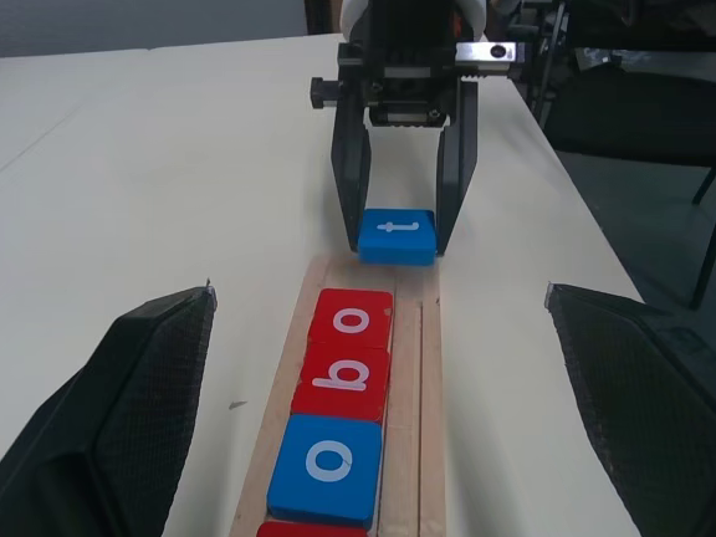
> quick q: point [185, 272] farther from cam than point [117, 325]?
yes
> Tell me the distance from the viewpoint to point [577, 208].
25.8 centimetres
> At what distance from the camera does point [613, 438] appear?
8.3 centimetres
> Please identify which of point [223, 226] and point [420, 233] is nearest the camera.
point [420, 233]
> Work out how far point [468, 303] is from the camera's viewpoint.
20.8 centimetres
